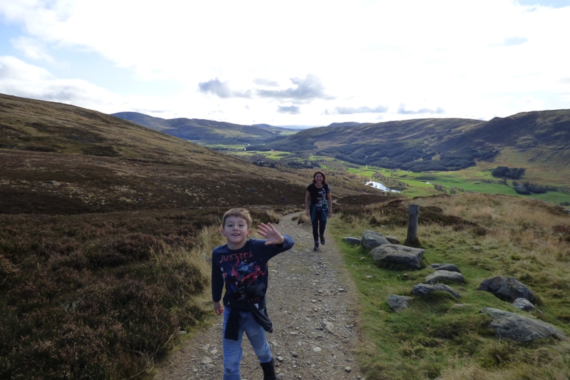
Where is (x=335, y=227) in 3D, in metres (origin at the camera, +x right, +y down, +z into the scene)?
(3.28, 2.43, 18.52)

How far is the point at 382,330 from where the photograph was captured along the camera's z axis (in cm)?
621

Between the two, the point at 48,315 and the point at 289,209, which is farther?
the point at 289,209

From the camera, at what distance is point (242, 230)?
161 inches

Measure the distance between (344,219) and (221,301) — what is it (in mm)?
13932

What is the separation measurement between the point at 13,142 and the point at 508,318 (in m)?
73.7

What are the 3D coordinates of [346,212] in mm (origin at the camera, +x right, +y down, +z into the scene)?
(4719, 1746, 22000)

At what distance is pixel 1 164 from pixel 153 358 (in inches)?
1628

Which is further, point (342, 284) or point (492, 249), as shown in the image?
point (492, 249)

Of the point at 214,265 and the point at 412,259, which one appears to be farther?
the point at 412,259

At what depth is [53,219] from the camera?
15.0 metres

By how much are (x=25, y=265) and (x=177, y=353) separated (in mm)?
5304

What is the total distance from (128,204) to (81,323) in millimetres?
26988

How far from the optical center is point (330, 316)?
7047 millimetres

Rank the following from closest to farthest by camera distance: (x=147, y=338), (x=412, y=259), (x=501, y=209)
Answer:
1. (x=147, y=338)
2. (x=412, y=259)
3. (x=501, y=209)

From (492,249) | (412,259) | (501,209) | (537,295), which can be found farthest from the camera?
(501,209)

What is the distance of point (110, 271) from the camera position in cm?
805

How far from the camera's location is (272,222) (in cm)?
1966

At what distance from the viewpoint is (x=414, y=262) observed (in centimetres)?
1025

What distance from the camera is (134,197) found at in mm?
31234

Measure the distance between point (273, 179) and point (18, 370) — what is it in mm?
54827

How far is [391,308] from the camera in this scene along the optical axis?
23.6 ft

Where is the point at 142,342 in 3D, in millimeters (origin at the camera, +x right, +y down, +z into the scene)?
(-2560, 2732, 5148)
